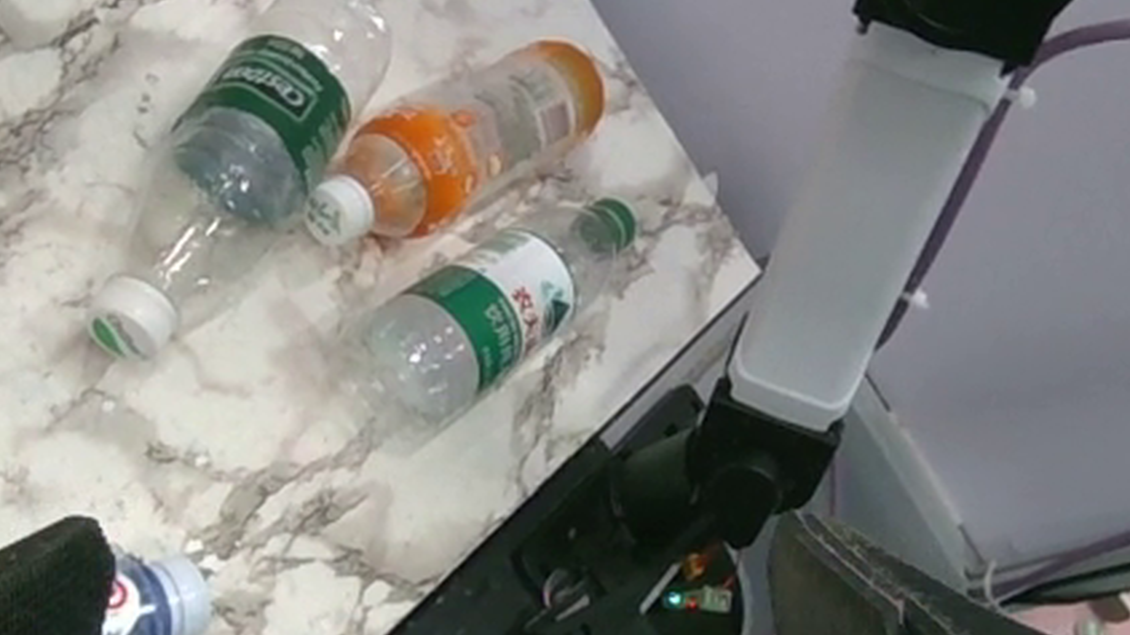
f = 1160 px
### Suppose the white-capped bottle at (242, 156) is to be moved into the orange bottle at (494, 124)'s column of the photo. Is the needed shift toward the right?
yes

### From the camera's view, which way should the orange bottle at (494, 124) be slid if it is meant to get closer to the white-capped bottle at (242, 156) sideways: right or left?
left

